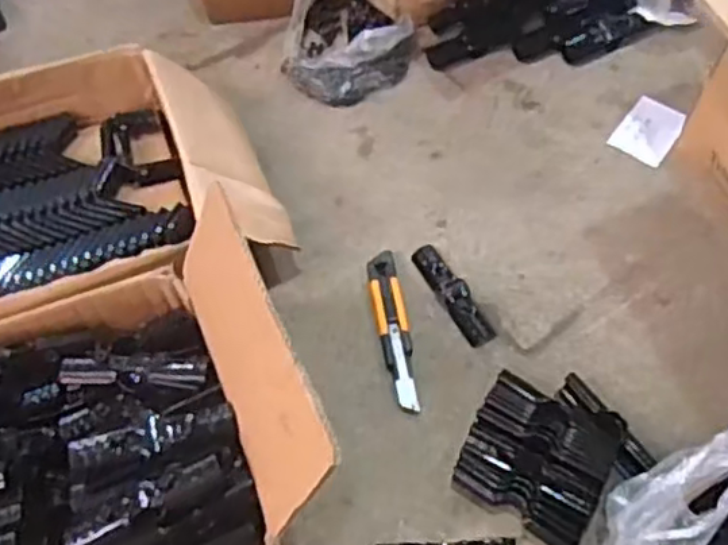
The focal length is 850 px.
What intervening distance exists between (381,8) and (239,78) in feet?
0.694

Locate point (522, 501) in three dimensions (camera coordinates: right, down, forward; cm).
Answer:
(14.7, 21.3, 79.0)

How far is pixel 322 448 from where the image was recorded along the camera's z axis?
1.933ft

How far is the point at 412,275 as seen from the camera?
36.66 inches

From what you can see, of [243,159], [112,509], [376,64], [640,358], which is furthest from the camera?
[376,64]

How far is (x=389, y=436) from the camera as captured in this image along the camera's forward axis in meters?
0.842

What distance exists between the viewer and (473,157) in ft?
3.416

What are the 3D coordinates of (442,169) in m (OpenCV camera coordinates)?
(0.095, -0.125, 1.032)

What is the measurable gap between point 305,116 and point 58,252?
13.88 inches

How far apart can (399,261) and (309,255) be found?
0.099 meters

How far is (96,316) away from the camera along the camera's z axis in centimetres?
81.9

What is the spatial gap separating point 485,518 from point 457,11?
67.1cm

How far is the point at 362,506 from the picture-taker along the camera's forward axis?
81.0 cm

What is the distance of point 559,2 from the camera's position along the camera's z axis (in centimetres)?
110.3

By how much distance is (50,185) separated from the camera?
0.933m

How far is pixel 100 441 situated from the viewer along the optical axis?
678 mm

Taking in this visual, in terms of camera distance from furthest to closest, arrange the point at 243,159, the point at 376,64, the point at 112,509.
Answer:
the point at 376,64 > the point at 243,159 > the point at 112,509

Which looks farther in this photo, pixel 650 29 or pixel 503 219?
pixel 650 29

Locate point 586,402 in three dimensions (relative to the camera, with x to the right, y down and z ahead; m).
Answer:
(0.220, 0.128, 0.837)

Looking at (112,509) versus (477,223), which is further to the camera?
(477,223)

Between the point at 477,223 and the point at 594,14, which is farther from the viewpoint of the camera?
the point at 594,14

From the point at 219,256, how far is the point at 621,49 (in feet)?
2.192

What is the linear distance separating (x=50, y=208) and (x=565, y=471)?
1.963 feet
